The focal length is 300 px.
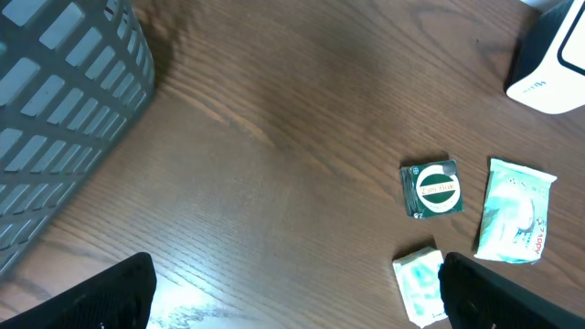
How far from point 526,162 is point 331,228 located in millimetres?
286

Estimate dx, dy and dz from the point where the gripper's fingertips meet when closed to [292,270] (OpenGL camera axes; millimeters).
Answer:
(-1, -86, -243)

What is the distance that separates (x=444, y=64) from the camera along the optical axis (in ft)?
1.301

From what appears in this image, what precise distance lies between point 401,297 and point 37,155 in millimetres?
374

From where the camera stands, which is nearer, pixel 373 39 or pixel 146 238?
pixel 146 238

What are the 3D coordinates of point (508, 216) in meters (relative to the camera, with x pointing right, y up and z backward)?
(0.261, -0.062, -0.358)

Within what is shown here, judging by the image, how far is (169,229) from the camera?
0.323 metres

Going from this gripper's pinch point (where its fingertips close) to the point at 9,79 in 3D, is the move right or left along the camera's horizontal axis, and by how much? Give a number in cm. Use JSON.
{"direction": "left", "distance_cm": 13.2}

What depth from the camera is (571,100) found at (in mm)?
371

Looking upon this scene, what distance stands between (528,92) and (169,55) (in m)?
0.455

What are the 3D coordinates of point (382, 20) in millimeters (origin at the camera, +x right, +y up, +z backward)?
(116, 192, -390)

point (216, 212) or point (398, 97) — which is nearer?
point (216, 212)

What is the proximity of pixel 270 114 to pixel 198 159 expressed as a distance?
0.097 meters

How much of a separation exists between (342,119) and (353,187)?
0.279 feet

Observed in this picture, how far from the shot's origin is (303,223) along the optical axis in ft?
1.133

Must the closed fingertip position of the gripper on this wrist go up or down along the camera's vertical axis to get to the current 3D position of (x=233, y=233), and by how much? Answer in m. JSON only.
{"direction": "down", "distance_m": 0.042}

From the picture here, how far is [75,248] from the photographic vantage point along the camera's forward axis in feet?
1.008

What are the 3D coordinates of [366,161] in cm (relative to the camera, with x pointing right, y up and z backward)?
(8.9, 0.5, -36.5)

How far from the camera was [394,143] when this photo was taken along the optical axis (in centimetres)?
37.3

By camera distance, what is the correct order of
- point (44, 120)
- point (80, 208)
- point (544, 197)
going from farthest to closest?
point (544, 197) → point (80, 208) → point (44, 120)

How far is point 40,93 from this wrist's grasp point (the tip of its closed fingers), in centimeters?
16.9

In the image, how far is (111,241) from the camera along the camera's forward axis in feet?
1.027

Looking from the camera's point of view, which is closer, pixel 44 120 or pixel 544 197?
pixel 44 120

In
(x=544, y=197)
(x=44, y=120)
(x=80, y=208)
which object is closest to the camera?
(x=44, y=120)

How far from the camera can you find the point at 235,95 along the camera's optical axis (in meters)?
0.350

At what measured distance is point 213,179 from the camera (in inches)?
13.23

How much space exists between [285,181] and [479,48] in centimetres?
32.7
